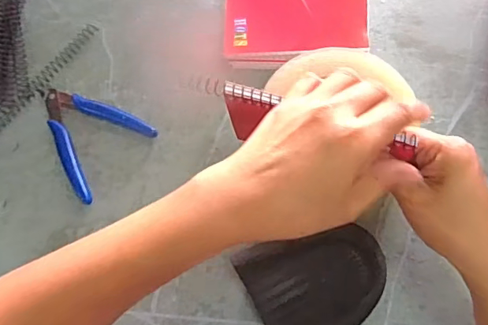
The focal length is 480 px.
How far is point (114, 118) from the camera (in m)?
0.435
